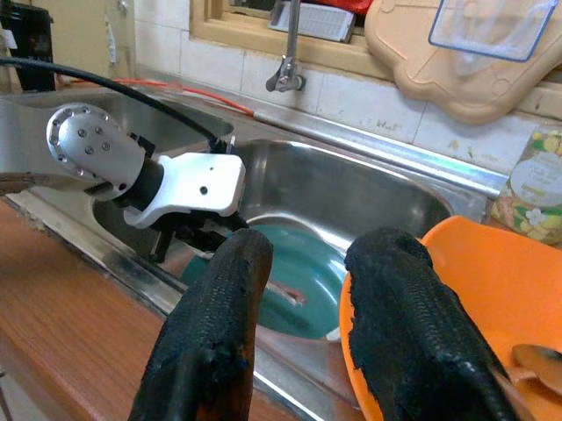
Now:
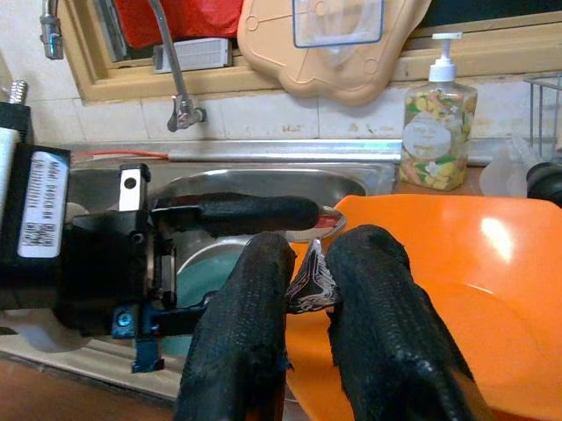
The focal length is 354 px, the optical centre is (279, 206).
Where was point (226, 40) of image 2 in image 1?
[351, 15]
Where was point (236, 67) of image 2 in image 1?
[353, 45]
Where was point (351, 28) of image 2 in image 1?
[497, 39]
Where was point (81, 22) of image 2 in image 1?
out of view
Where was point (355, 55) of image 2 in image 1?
[488, 70]
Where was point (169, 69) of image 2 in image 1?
[284, 28]
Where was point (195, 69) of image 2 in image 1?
[310, 36]
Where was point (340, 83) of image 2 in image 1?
[458, 95]
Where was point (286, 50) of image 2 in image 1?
[415, 43]
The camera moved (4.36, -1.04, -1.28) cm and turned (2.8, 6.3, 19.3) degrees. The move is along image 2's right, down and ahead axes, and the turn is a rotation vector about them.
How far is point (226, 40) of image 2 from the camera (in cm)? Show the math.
Same point in image 1: (351, 15)
Lens distortion: small
With the camera's turn undone = (351, 15) rotated by (-2.8, -6.3, -19.3) degrees = (249, 31)
Shift in x = 249 - 226 = 23 px
Pixels from centre = 249 - 279 = -30 px
Depth = (focal length · move right - pixels from centre · move ahead) / shift = (354 · 4.36 - (-30) · (-1.28)) / 23 = (1543.44 - 38.4) / 23 = 1505.04 / 23 = 65.4 cm
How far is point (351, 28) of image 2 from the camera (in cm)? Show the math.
Same point in image 1: (497, 39)
Lens distortion: small
With the camera's turn undone = (497, 39) rotated by (-2.8, -6.3, -19.3) degrees = (385, 16)
Shift in x = 385 - 351 = 34 px
Pixels from centre = 385 - 279 = 106 px
Depth = (focal length · move right - pixels from centre · move ahead) / shift = (354 · 4.36 - 106 · (-1.28)) / 34 = (1543.44 - (-135.68)) / 34 = 1679.12 / 34 = 49.4 cm
